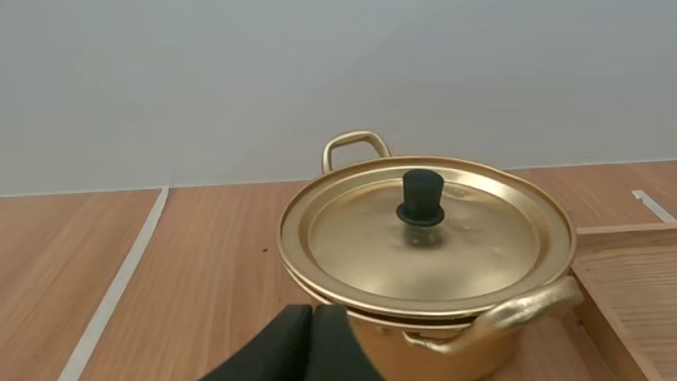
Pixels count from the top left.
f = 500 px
Query: Suppose the image is mirrored across its vertical midline. Is the round gold metal lid then left or right of centre?
Result: left
Query: Which side of the image centre has room free of the round gold metal lid, left or right?
Result: left
